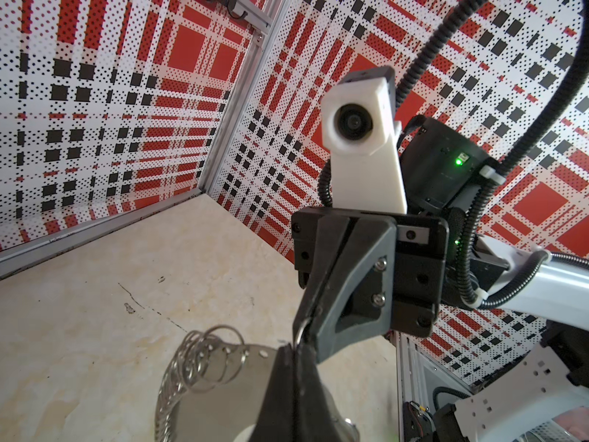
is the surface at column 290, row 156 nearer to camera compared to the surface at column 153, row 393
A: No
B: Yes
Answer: A: No
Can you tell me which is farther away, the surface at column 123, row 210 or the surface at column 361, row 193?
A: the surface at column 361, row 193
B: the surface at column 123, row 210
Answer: B: the surface at column 123, row 210
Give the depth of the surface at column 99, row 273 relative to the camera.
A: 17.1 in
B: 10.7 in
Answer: A: 17.1 in
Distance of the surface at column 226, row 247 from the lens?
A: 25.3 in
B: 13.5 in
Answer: A: 25.3 in
